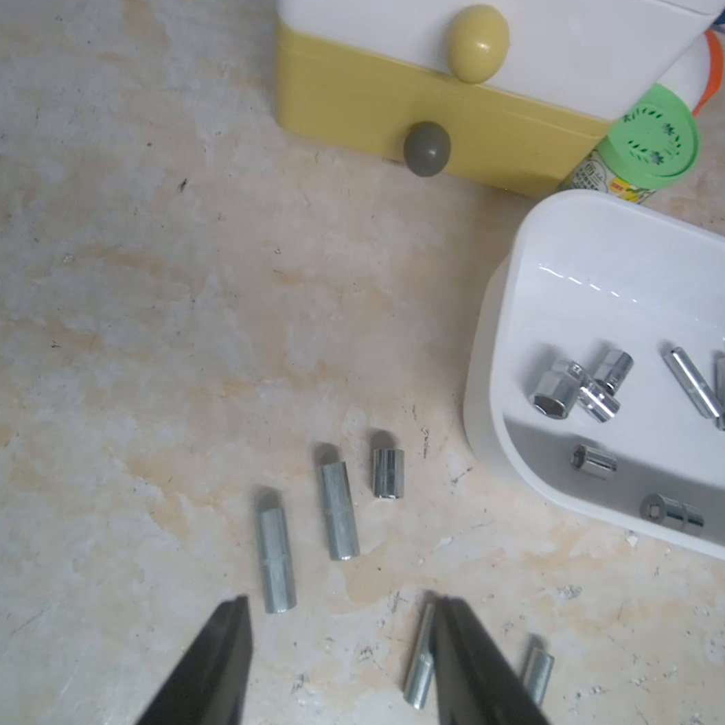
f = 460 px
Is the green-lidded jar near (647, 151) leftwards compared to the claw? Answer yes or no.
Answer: no
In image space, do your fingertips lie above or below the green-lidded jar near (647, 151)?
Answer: below
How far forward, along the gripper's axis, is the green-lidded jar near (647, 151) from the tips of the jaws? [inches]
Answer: 10.0 in
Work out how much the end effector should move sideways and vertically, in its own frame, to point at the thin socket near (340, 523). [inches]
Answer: left by 0.2 in; down by 3.8 in
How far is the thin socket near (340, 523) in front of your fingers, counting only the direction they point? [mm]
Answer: 122 mm
